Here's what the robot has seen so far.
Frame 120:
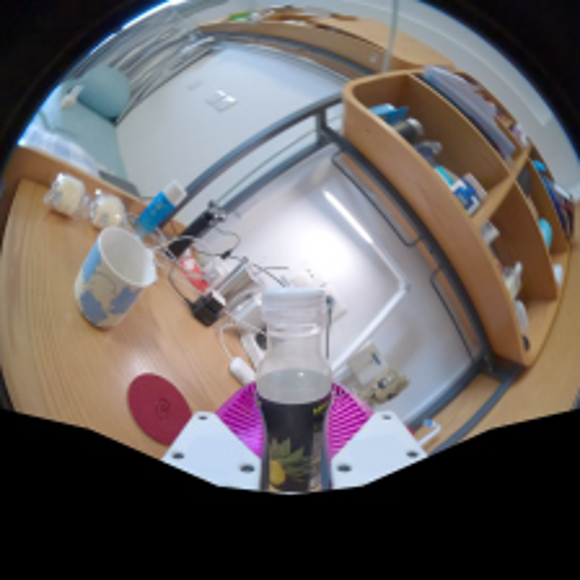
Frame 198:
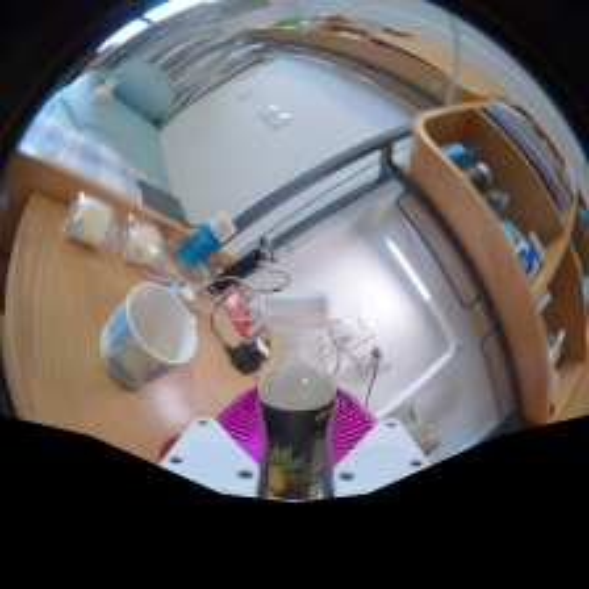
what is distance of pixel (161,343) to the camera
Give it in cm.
21.6

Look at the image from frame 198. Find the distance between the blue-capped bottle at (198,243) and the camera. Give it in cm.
36.1

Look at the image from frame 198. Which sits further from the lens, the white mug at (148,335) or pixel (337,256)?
pixel (337,256)

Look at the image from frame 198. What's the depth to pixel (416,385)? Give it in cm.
44.9

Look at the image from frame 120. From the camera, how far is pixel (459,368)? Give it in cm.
55.6

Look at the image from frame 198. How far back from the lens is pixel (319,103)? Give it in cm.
68.4

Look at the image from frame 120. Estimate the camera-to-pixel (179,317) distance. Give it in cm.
35.9

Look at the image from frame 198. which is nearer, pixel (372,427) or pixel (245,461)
pixel (245,461)

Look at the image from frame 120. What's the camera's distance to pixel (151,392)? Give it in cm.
19.7

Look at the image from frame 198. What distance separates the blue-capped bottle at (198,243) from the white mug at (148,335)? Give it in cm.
19.9

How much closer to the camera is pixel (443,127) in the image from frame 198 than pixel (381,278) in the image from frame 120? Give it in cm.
26.8

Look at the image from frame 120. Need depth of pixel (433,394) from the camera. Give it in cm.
56.8

